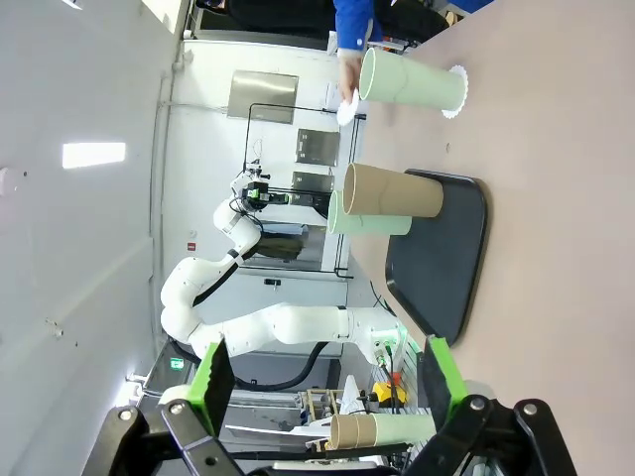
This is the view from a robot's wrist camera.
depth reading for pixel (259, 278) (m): 4.43
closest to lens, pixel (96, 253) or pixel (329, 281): pixel (96, 253)
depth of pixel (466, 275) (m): 0.49
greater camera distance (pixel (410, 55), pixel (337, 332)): pixel (337, 332)
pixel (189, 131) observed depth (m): 4.01
